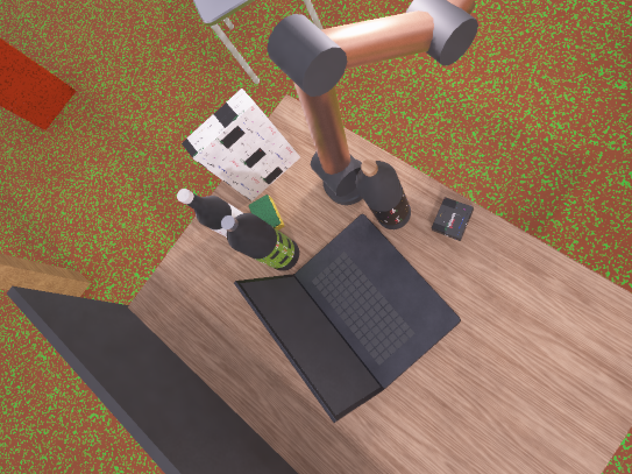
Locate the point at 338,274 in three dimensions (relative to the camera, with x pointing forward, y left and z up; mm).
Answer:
(1195, -55, -92)

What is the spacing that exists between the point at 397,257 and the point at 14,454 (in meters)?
2.070

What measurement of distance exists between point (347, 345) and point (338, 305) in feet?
0.322

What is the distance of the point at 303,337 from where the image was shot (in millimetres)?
1049

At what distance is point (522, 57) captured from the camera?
1.935m

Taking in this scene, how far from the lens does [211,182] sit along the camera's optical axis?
2250mm

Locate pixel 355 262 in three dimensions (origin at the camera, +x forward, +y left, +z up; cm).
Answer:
(118.9, -9.9, -6.3)

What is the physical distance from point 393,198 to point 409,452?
55.8 centimetres

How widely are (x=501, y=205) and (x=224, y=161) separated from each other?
3.796ft

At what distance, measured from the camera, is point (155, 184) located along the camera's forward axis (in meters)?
2.345

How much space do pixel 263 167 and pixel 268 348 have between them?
18.23 inches

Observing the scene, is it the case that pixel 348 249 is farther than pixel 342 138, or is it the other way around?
pixel 348 249

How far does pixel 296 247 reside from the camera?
1.237 meters

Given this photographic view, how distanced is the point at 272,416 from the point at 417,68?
157.5 centimetres

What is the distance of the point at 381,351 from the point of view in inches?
44.00

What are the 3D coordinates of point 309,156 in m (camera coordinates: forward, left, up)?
(1.316, 0.019, 0.221)

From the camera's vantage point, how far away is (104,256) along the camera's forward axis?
2330 mm

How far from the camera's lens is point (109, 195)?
7.919ft

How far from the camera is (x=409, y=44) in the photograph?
0.819 meters
